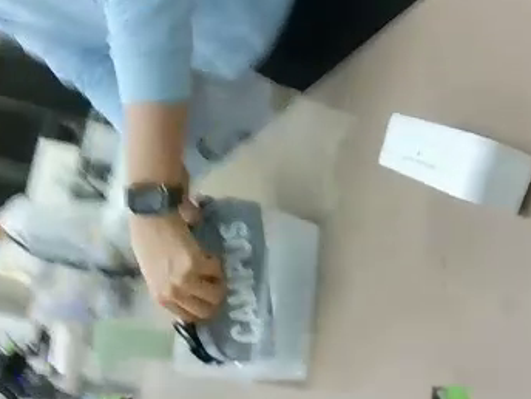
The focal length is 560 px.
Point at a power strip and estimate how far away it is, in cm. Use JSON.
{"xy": [457, 161], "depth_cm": 39.3}
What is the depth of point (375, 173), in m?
0.614
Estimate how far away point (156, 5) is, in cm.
58.5
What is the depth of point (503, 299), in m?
0.407
